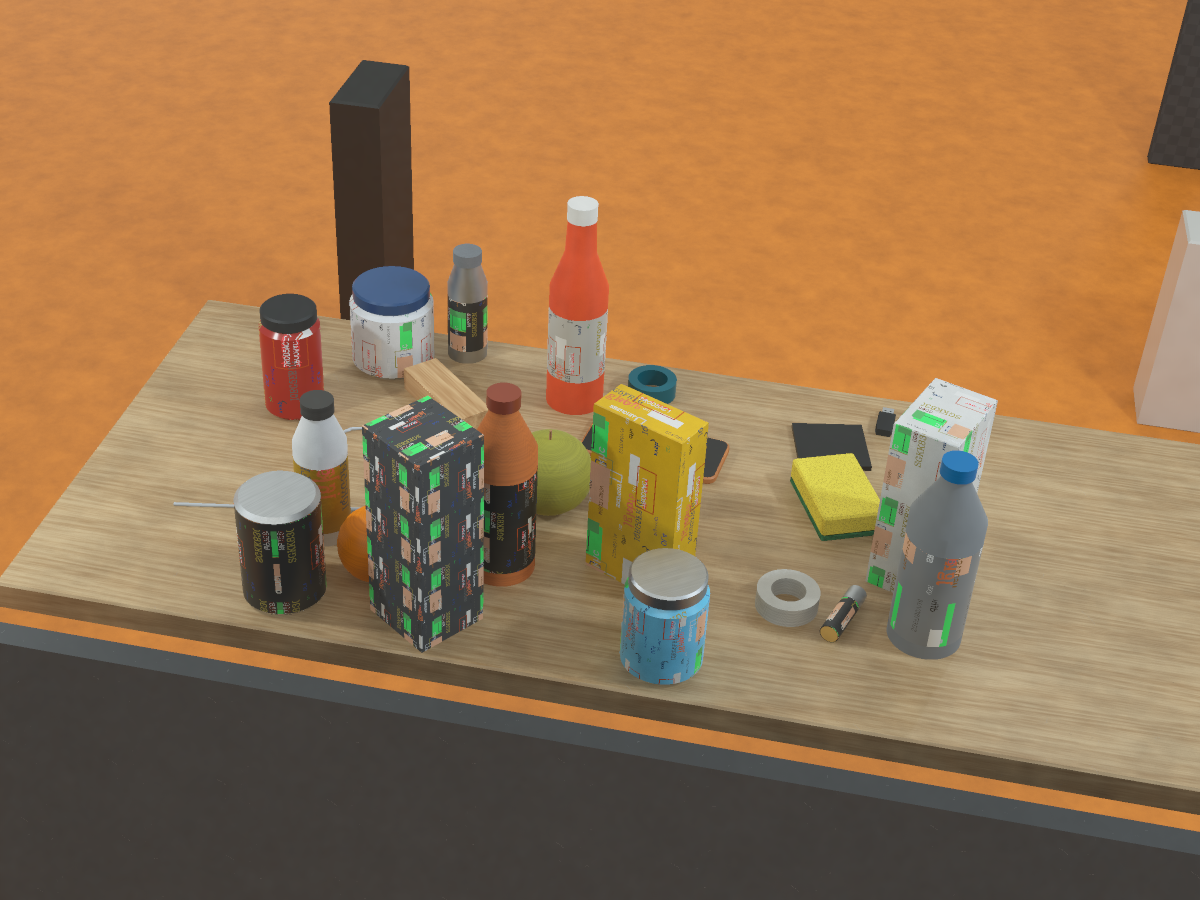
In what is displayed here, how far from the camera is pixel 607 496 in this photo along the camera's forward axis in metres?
1.511

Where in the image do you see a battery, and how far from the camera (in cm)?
(843, 613), 150.8 cm

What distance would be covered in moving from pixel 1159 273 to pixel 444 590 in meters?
2.748

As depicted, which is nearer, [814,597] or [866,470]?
[814,597]

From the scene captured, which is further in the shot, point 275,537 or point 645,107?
point 645,107

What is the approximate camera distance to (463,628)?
4.899 ft

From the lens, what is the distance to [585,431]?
5.724 ft

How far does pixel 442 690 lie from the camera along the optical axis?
2619mm

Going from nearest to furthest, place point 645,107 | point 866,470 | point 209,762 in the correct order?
point 209,762 → point 866,470 → point 645,107

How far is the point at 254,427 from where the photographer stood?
1724mm

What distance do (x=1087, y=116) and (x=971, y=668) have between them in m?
3.264

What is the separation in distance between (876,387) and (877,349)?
14.1 cm

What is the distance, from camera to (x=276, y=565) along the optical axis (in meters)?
1.461

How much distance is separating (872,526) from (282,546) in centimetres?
55.7

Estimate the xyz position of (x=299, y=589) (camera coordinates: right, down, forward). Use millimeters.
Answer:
(-262, 122, 1484)

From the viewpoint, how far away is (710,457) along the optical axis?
5.591ft

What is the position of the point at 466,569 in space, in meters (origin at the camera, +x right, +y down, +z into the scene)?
(-0.114, 0.102, 1.456)

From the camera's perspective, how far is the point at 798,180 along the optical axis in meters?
4.057
